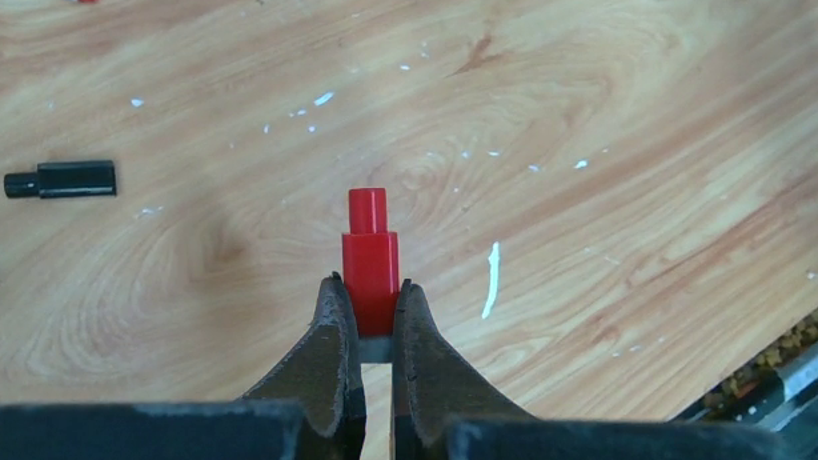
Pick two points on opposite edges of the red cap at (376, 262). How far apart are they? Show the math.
Real size ≈ 1.3 cm
Endpoints: (342, 264), (397, 261)
Apparent size = √((397 − 342)² + (264 − 261)²) = 55 px
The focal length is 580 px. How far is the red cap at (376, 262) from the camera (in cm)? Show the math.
Depth = focal length × real size ÷ apparent size = 580 × 1.3 ÷ 55 = 13.7 cm
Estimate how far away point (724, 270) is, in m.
0.300
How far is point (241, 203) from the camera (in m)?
0.222
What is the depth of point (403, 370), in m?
0.090
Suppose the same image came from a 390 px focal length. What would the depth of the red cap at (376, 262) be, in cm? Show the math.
Depth = focal length × real size ÷ apparent size = 390 × 1.3 ÷ 55 = 9.2 cm
